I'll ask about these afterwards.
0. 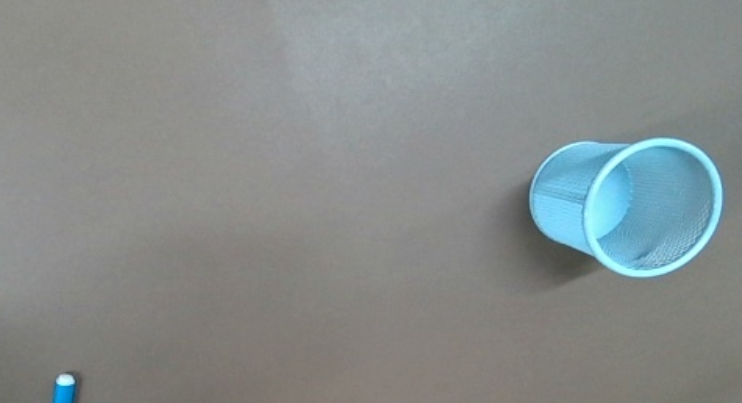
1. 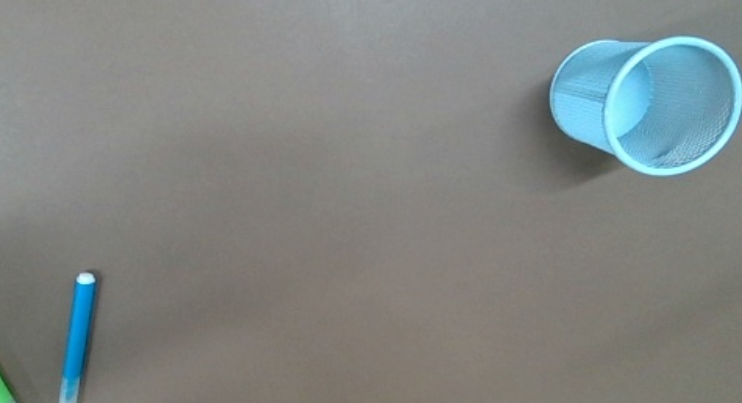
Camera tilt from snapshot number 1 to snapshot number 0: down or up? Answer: up
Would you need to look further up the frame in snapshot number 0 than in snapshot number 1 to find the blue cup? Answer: no
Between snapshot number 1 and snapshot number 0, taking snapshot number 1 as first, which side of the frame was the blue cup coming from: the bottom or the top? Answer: the top
